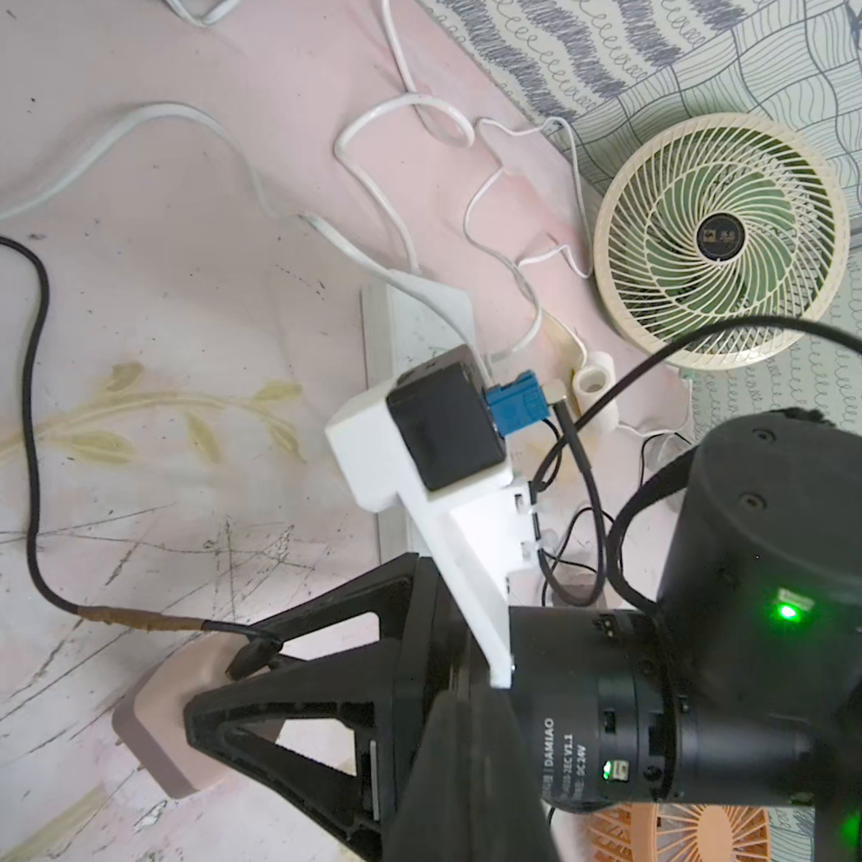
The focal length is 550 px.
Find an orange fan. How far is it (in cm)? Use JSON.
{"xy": [679, 859], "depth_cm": 38.4}
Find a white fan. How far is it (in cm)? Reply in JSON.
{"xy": [723, 210], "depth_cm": 54.8}
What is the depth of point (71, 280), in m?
0.241
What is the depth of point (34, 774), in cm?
20.4
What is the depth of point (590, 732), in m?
0.154
